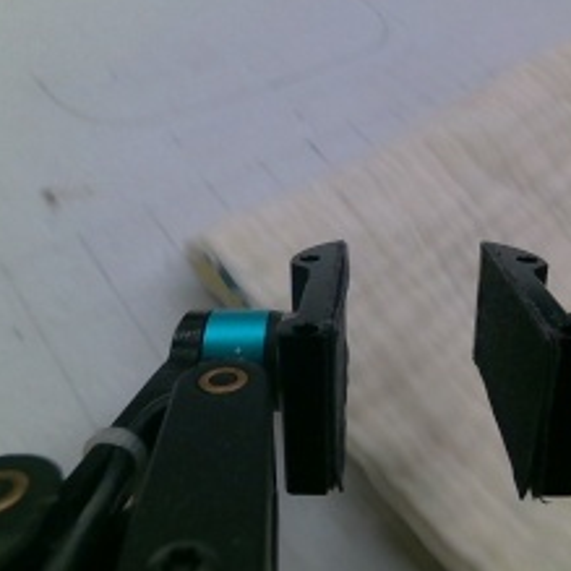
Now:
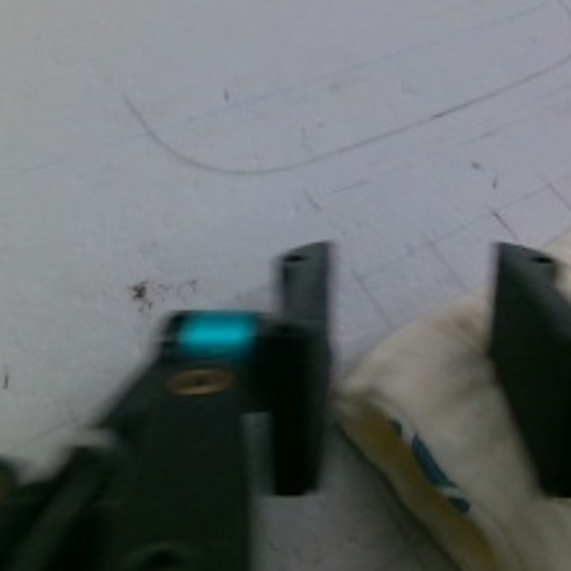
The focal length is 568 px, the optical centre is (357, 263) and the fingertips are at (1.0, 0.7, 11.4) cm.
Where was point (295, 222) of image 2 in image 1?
[164, 152]
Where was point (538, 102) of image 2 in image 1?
[349, 74]
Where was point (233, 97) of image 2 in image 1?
[116, 73]
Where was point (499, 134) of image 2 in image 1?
[317, 94]
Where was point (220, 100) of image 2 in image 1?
[105, 75]
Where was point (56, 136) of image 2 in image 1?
out of view
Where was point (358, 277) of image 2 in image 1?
[210, 185]
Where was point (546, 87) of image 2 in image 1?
[356, 64]
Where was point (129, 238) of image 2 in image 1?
[40, 167]
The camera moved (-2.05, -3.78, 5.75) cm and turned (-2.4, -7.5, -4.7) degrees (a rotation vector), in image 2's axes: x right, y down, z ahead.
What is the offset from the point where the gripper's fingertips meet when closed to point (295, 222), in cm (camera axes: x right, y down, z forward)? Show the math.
Match in image 1: (164, 152)
Lens distortion: small
Without the rotation = (164, 152) rotated by (2.4, 7.5, 4.7) degrees = (253, 119)
Disparity in y = 119 - 222 = -103 px
Pixels from centre = 119 - 263 = -144 px
Depth = (focal length * move down - pixels from centre * move ahead) / disparity = (568 * (-3.78) - (-144) * 5.75) / (-103) = (-2147.04 - (-828)) / (-103) = -1319.04 / (-103) = 12.8 cm
Right of the camera = (x - centre x) * depth / focal length = (295 - 357) * 12.8 / 568 = -1.4 cm
Down from the camera = (y - centre y) * depth / focal length = (222 - 263) * 12.8 / 568 = -0.9 cm
Offset = (right, down, depth) - fingertips = (-1.4, -0.9, 12.8) - (1.0, 0.7, 11.4) = (-2.4, -1.6, 1.4) cm
Would the fingertips close on that exact spot? no
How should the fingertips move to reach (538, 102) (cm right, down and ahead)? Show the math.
Match in image 1: (349, 74)
Lens distortion: small
Without the rotation = (349, 74) rotated by (2.4, 7.5, 4.7) degrees = (441, 48)
Disparity in x = 441 - 538 = -97 px
Pixels from centre = 441 - 357 = 84 px
Depth = (focal length * move right - pixels from centre * move ahead) / disparity = (568 * (-2.05) - 84 * 5.75) / (-97) = (-1164.4 - 483) / (-97) = -1647.4 / (-97) = 17.0 cm
Right of the camera = (x - centre x) * depth / focal length = (538 - 357) * 17.0 / 568 = 5.4 cm
Down from the camera = (y - centre y) * depth / focal length = (102 - 263) * 17.0 / 568 = -4.8 cm
Offset = (right, down, depth) - fingertips = (5.4, -4.8, 17.0) - (1.0, 0.7, 11.4) = (4.4, -5.5, 5.6) cm
Would the fingertips close on that exact spot? no
